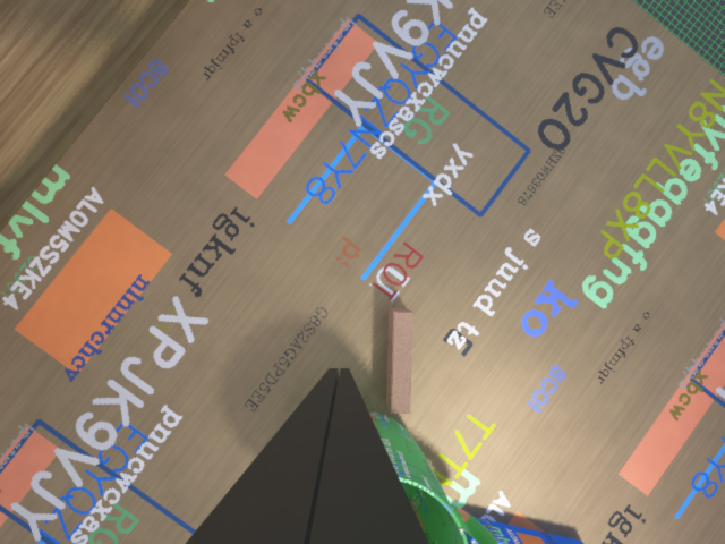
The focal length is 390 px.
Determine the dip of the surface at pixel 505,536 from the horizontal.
90°

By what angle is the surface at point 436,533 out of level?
88°

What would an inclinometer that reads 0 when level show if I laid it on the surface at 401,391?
0°

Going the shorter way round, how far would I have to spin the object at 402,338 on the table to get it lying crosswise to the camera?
88°

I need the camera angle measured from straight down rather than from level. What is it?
3°

